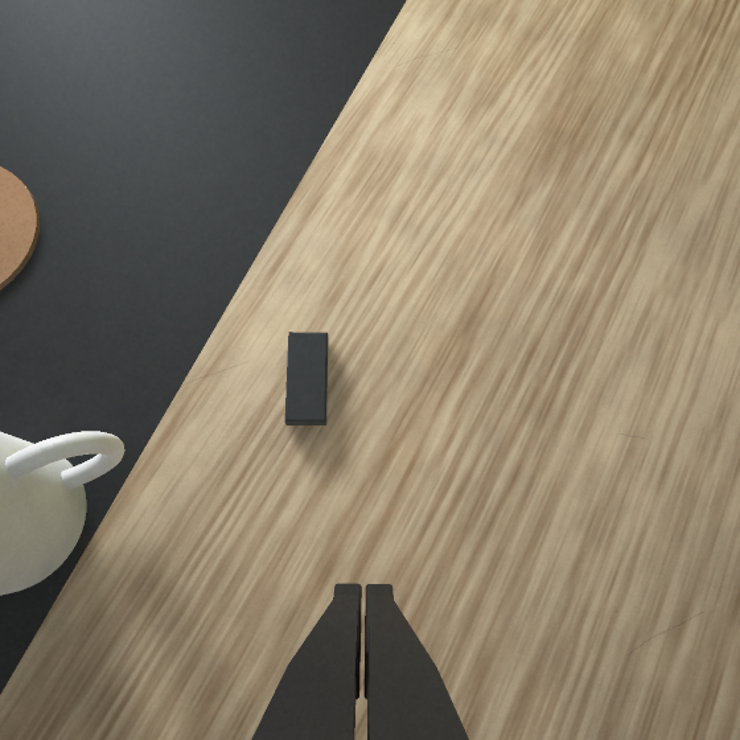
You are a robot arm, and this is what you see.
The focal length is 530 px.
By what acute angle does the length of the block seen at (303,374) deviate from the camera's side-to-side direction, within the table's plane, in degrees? 90 deg
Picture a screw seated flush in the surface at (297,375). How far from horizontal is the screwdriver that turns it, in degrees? 90 deg
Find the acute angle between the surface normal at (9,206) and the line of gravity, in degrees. 0 deg
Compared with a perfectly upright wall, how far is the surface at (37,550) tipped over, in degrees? 1 deg
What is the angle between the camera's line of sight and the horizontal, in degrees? 72 deg
